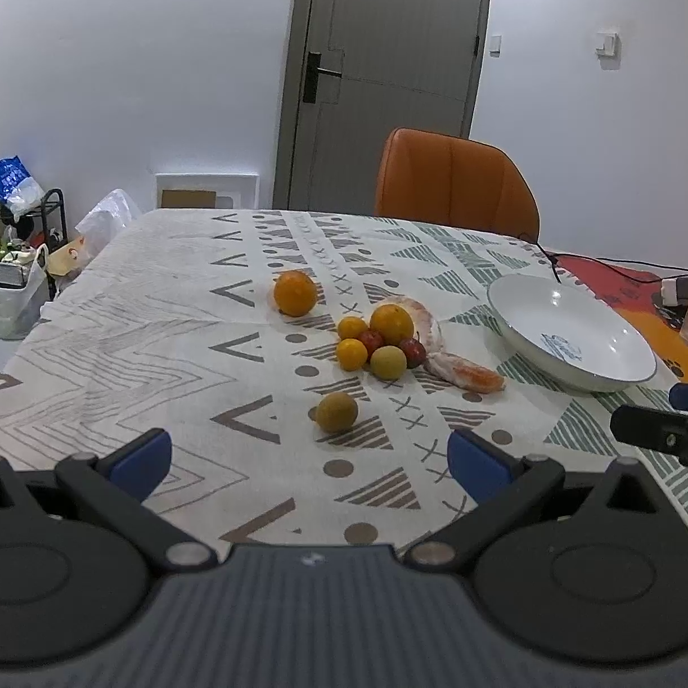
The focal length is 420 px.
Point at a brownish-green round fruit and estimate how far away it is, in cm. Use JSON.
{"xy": [336, 412], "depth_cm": 26.2}
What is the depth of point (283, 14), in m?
1.37
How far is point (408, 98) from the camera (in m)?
1.63
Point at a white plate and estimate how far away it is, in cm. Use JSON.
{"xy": [557, 325], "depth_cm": 42.9}
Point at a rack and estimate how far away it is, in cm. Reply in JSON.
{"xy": [48, 204], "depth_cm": 154.5}
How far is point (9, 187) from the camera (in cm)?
138.0
